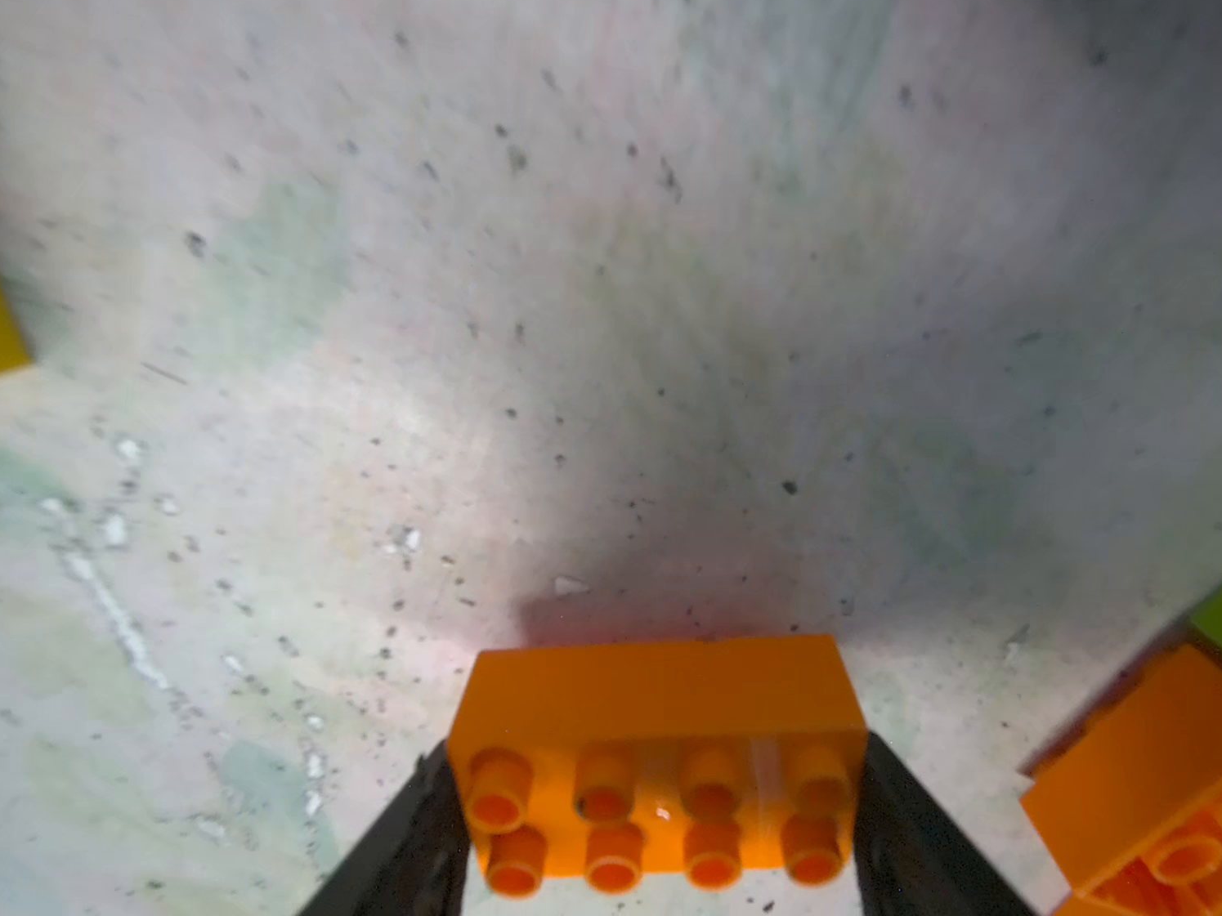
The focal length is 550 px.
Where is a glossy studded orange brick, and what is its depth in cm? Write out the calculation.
Location: (634, 761)
Endpoints: (457, 777), (863, 757)
Span in the image = √((863 − 457)² + (777 − 757)²) = 406 px
True span ≈ 6.1 cm
Depth = focal length × true span / span in the image = 550 × 6.1 / 406 = 8.3 cm
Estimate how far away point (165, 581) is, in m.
0.102
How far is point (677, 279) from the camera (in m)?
0.083
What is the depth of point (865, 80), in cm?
7.3
